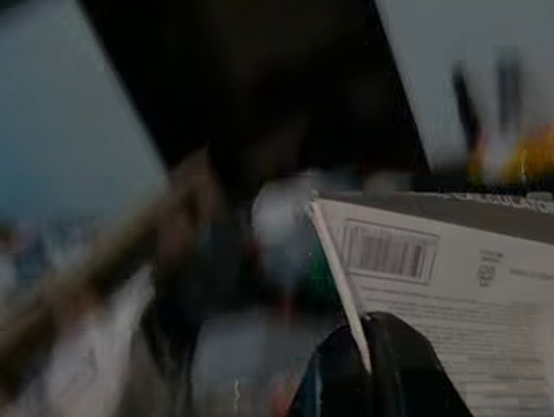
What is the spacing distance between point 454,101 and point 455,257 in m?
0.78

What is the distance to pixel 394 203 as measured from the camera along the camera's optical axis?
13.4cm

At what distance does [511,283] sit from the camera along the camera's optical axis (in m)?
0.14

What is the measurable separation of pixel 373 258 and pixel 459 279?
22mm

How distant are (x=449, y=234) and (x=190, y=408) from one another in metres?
0.41

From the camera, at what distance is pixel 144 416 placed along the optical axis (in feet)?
1.63

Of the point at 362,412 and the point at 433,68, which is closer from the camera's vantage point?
the point at 362,412

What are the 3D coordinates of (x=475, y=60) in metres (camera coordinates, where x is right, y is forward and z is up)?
(0.256, 0.843, 0.190)

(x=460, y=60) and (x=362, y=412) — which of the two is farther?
(x=460, y=60)

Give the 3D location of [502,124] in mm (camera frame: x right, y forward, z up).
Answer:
(293, 842, 109)

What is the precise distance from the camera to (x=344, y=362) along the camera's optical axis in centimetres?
8.9

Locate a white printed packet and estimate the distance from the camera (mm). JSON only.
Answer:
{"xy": [488, 335], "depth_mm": 137}

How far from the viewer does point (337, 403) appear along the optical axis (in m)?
0.08

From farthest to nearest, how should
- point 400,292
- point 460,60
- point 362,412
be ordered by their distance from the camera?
point 460,60 > point 400,292 > point 362,412

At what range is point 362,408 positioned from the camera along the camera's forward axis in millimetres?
80

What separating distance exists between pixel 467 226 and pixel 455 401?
69mm

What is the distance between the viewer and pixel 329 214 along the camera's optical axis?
0.417 ft

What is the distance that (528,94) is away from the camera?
81.6 cm
